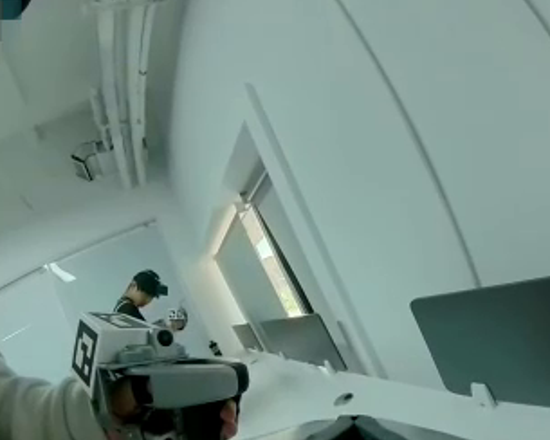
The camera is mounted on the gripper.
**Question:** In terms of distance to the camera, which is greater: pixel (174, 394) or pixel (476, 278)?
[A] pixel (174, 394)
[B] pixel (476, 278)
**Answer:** B

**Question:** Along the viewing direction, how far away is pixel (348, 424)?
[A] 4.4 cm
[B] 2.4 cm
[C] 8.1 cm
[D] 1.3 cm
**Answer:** C

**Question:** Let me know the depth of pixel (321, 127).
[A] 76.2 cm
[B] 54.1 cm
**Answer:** A

